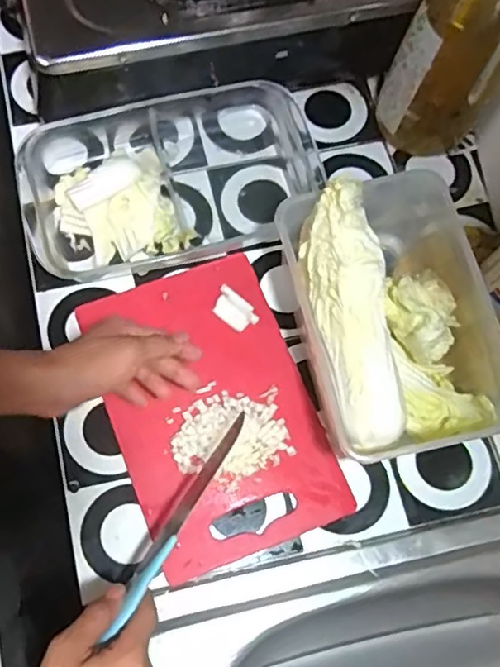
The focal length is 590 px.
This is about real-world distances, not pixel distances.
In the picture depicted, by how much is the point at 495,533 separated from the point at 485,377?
0.137m

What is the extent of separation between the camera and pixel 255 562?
0.518 meters

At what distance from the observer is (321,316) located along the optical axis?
0.489 meters

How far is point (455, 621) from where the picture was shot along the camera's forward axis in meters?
0.586

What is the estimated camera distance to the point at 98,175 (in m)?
0.589

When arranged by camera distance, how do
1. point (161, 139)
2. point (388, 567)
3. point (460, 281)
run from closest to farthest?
point (388, 567) < point (460, 281) < point (161, 139)

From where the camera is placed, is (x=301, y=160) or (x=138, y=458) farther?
(x=301, y=160)

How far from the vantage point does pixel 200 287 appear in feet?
1.939

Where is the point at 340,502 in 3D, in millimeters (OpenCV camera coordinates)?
(81, 153, 538)

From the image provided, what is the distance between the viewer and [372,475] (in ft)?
1.818

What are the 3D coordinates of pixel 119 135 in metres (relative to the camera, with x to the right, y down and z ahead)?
(-0.140, -0.210, 0.636)

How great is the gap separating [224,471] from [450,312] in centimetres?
24.3

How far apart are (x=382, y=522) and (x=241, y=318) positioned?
229mm

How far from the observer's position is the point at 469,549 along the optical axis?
1.734 feet

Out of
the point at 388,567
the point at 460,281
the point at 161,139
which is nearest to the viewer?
the point at 388,567

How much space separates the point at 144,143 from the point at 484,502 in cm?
48.7

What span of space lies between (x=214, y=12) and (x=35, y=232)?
10.64 inches

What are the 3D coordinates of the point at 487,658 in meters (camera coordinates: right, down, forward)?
(0.192, 0.265, 0.487)

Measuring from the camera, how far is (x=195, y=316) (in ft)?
1.905

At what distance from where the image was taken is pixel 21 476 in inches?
27.73

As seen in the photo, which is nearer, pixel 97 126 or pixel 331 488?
pixel 331 488

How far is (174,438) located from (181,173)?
0.276 m

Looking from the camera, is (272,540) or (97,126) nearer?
(272,540)
